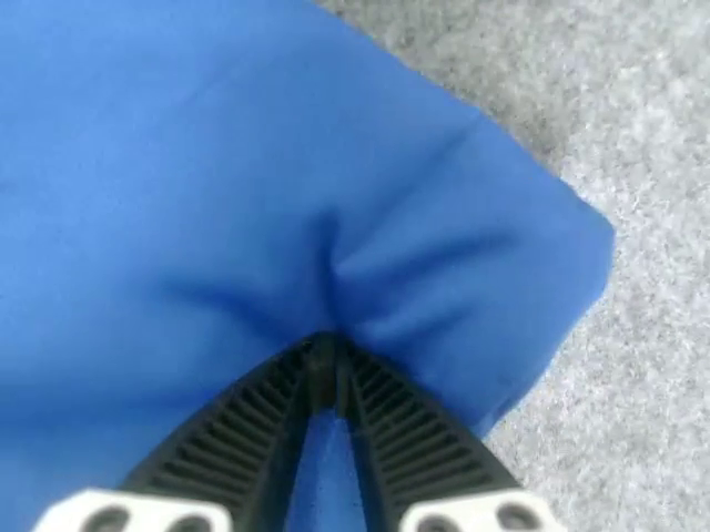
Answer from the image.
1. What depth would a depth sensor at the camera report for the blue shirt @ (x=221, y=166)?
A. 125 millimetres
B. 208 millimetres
A. 125 millimetres
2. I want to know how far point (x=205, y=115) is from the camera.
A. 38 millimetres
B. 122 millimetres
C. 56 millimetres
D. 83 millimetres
B. 122 millimetres
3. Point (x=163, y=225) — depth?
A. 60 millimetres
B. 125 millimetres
B. 125 millimetres
